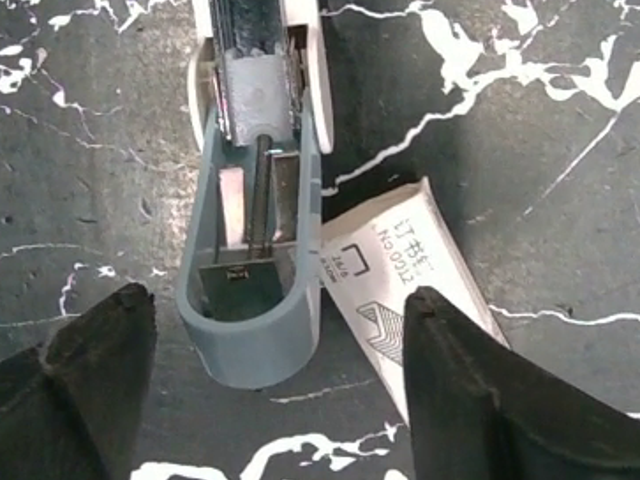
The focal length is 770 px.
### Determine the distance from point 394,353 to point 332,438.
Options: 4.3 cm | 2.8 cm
4.3 cm

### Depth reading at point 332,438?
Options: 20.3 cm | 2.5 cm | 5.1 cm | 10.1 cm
20.3 cm

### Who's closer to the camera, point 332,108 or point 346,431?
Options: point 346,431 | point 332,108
point 332,108

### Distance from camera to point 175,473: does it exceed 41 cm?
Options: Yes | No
No

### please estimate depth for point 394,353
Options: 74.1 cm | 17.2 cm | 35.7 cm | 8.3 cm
17.2 cm

